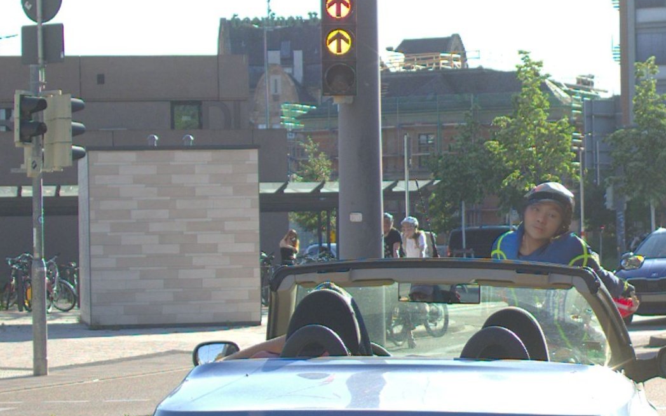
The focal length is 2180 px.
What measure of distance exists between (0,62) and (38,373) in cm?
4806

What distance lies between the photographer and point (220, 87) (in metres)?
73.0

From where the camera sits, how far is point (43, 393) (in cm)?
2190

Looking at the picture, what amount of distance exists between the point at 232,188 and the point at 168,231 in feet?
4.02

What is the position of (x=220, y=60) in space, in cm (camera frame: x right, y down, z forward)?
(-374, -490, 7290)

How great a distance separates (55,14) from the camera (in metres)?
24.9

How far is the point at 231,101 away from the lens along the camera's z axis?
73084 millimetres

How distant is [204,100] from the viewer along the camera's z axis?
73.1 m

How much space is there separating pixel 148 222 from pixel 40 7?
32.9 ft

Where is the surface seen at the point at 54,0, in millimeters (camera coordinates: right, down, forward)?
(-3157, -2333, 24926)

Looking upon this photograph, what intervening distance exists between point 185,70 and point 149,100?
154 cm

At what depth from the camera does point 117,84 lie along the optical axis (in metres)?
72.4

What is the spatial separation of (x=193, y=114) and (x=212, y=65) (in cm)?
175

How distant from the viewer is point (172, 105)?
2861 inches

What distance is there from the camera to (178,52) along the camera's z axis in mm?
72764

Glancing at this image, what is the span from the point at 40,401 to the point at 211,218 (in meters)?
14.3

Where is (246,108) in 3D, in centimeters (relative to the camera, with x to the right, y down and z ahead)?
(-288, -331, 7309)

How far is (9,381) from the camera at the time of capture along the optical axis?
929 inches
